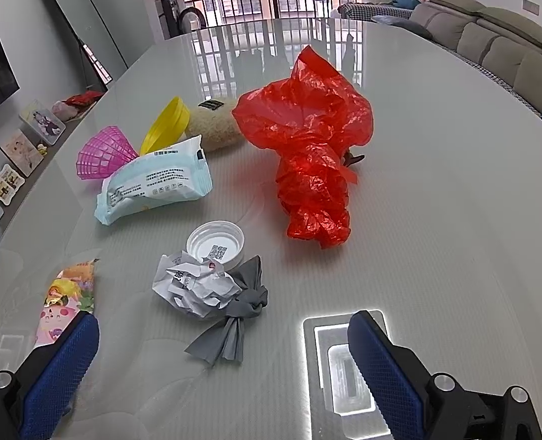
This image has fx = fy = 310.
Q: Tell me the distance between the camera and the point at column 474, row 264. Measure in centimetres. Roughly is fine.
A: around 20 centimeters
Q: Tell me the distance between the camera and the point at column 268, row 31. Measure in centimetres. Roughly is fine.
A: around 77 centimeters
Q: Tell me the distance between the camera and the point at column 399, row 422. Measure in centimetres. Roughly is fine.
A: around 7 centimeters
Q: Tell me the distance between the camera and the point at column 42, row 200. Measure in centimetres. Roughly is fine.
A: around 29 centimeters
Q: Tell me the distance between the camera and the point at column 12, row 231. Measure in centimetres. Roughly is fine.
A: around 25 centimeters
